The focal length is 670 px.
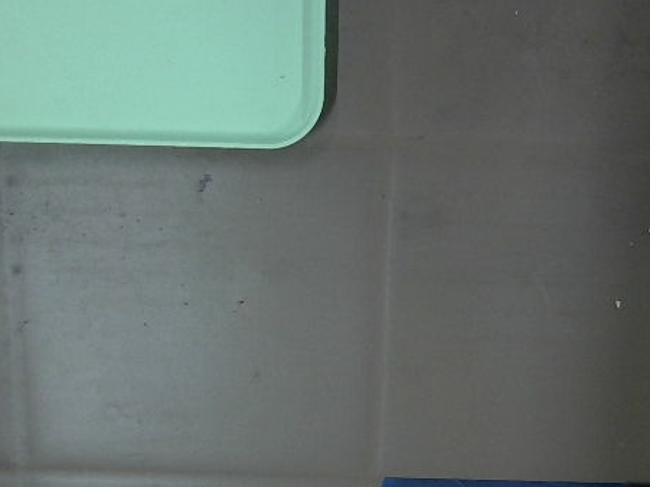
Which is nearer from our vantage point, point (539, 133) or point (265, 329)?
point (539, 133)

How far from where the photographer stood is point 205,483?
0.470 metres

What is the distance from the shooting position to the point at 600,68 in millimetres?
413

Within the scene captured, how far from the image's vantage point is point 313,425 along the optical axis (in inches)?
18.08

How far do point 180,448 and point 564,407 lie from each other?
10.48 inches

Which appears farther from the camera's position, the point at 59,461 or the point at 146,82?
the point at 59,461

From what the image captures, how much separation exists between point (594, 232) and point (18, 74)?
1.244 ft

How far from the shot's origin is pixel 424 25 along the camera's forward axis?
0.415 metres

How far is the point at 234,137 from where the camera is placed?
0.430m

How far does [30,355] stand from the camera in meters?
0.461

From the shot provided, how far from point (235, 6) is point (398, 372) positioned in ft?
0.843

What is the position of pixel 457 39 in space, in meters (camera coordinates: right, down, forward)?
(0.082, -0.127, 0.415)

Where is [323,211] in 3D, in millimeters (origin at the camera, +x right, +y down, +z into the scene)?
(-1, -21, 436)

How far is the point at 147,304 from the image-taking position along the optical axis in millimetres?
451

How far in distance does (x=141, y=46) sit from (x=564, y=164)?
0.904ft

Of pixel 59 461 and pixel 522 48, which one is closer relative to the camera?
pixel 522 48

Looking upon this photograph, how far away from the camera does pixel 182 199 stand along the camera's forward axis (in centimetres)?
43.9
